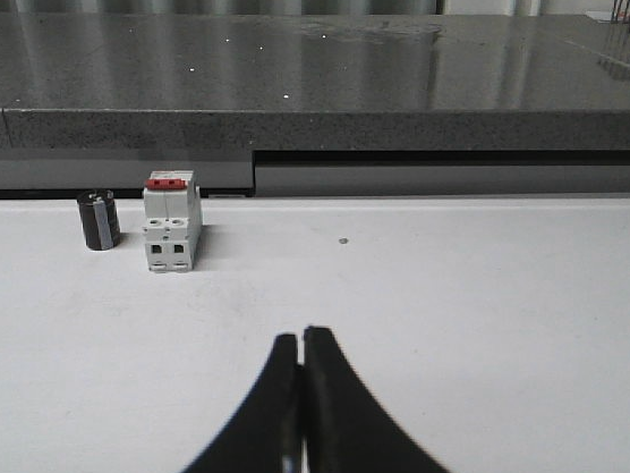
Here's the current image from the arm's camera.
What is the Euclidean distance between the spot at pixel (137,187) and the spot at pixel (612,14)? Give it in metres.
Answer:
1.000m.
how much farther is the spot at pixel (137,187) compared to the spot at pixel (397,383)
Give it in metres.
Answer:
0.218m.
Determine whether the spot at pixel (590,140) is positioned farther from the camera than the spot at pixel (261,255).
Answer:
Yes.
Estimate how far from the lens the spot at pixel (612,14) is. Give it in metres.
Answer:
1.100m.
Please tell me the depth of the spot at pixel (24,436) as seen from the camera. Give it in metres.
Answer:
0.313m.
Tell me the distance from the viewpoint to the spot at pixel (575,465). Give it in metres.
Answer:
0.311m.
